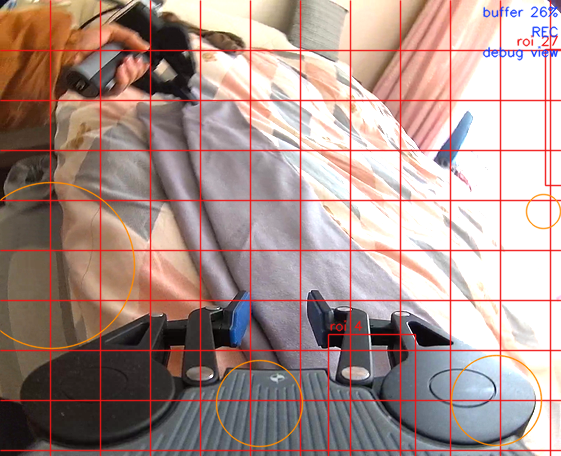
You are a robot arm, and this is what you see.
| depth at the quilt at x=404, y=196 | 545 mm |
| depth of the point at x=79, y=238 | 176 mm |
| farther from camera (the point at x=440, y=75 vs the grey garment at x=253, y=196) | the point at x=440, y=75 |
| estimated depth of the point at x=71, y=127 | 281 mm |
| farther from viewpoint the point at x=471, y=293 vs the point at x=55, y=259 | the point at x=471, y=293 |
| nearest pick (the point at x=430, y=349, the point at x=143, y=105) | the point at x=430, y=349 |
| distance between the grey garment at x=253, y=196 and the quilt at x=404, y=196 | 427 mm |
